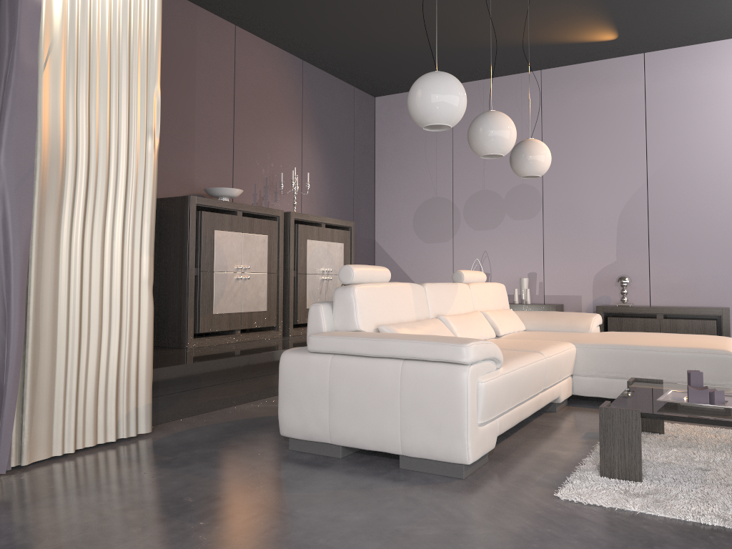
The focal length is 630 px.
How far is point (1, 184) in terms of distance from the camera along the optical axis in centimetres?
242

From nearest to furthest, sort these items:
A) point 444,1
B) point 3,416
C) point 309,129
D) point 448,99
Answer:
point 3,416 → point 448,99 → point 444,1 → point 309,129

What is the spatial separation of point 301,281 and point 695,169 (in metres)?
3.78

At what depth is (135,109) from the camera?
3.14 meters

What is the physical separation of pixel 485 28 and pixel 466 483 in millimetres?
4273

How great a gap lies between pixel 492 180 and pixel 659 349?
3387 millimetres

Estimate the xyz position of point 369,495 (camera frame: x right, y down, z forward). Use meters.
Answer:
(0.01, 0.91, 2.28)

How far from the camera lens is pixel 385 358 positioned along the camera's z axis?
2666 millimetres

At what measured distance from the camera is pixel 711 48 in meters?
5.86

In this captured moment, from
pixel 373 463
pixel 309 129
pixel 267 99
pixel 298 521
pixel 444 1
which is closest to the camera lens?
pixel 298 521

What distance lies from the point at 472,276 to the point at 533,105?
112 inches

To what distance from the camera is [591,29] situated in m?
5.59

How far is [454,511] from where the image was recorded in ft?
6.96

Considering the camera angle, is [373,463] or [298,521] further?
[373,463]

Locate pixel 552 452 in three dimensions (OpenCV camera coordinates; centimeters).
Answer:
(84, 95, 286)

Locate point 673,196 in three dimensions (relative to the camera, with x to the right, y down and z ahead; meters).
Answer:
(2.89, -0.44, 5.96)

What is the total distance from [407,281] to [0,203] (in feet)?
17.3

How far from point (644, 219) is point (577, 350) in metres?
2.64

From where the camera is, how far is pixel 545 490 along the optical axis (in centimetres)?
234

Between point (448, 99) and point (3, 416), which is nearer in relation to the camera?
point (3, 416)

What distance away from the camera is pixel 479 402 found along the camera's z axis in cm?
253

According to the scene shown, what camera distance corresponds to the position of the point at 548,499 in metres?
2.24

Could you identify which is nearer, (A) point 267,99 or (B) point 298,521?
(B) point 298,521
